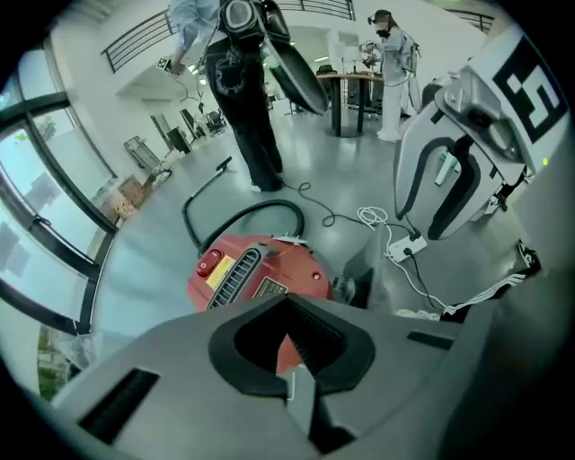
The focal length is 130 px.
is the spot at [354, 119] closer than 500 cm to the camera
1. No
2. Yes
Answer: 2. Yes
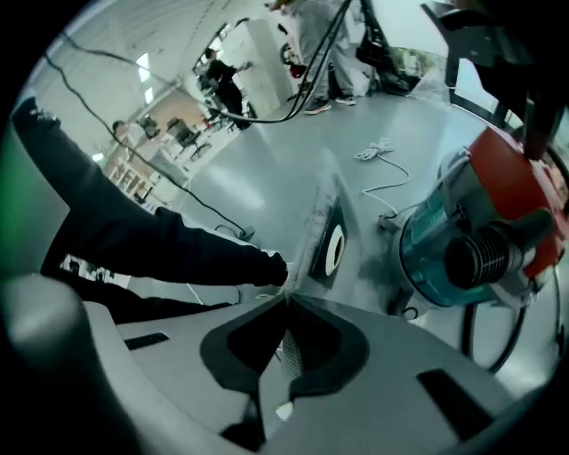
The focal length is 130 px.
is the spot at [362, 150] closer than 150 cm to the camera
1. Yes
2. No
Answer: 1. Yes
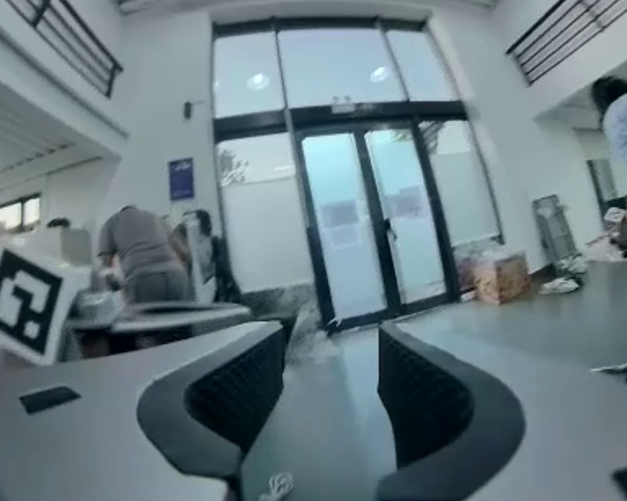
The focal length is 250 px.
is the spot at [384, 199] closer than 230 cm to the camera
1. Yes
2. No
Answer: 2. No
